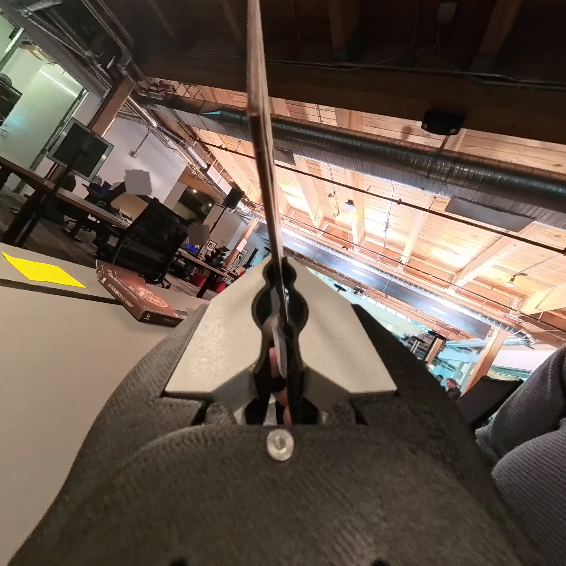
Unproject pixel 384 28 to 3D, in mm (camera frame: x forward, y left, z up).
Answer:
(2210, -942, 2369)

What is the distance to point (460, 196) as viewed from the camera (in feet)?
7.71

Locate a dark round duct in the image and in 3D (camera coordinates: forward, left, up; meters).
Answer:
(398, 153), at (2.421, -1.176, 1.321)

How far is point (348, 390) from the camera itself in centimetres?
6.4

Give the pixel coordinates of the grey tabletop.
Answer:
(61, 330)

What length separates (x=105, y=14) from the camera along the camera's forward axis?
336.6cm

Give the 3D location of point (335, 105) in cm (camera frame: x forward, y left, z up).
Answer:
(253.0, -56.4, 188.9)

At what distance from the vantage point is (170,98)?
13.074ft

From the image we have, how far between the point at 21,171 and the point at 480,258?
19.802 ft

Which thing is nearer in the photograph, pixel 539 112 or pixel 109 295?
pixel 109 295

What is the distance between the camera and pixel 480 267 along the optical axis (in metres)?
4.20

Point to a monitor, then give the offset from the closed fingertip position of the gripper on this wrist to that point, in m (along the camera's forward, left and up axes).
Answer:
[80,150], offset (1.406, 1.330, 0.852)

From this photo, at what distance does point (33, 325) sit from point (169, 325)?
0.687 ft

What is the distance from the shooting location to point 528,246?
11.678ft

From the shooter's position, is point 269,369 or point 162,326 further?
point 162,326

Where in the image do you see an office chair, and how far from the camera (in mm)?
(147, 242), 2017 mm

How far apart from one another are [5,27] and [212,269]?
480.4 centimetres

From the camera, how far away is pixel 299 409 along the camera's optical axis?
14.3 cm

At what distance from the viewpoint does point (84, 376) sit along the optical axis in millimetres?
215

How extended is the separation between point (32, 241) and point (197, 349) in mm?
3634

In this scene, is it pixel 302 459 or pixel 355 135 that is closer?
pixel 302 459
